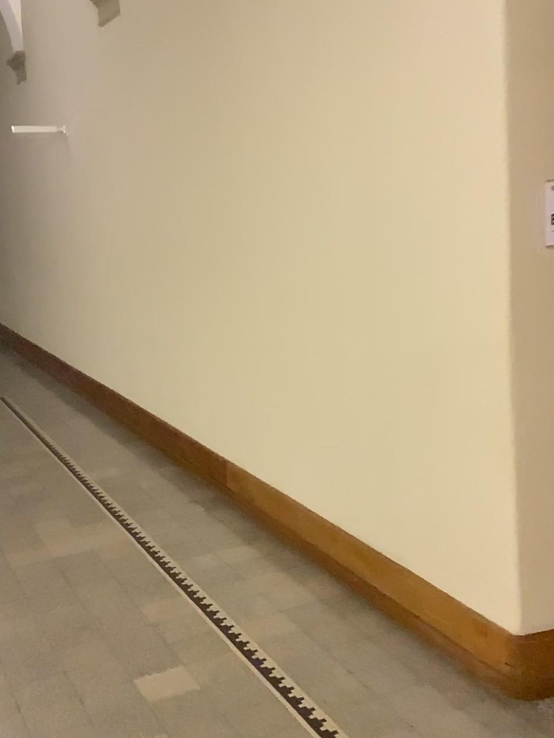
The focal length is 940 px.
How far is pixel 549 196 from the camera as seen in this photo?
9.85 feet

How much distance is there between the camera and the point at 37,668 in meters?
3.66

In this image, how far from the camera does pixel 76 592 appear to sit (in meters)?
4.31

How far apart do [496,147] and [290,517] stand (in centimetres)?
234

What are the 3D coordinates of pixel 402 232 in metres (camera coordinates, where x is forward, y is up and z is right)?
(3.53, 0.52, 0.47)

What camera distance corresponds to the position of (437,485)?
354 centimetres

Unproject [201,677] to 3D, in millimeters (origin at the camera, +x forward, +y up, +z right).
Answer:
(3524, -1124, -272)

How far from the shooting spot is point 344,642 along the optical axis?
372 centimetres

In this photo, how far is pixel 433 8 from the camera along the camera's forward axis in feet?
10.3

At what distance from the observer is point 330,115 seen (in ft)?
12.8

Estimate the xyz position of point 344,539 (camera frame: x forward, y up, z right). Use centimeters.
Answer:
(425, -76, 30)

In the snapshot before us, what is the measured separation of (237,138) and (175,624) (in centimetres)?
237

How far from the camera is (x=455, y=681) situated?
3354 mm

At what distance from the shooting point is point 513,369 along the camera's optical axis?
306cm

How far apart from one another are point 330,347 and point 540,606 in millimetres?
1468
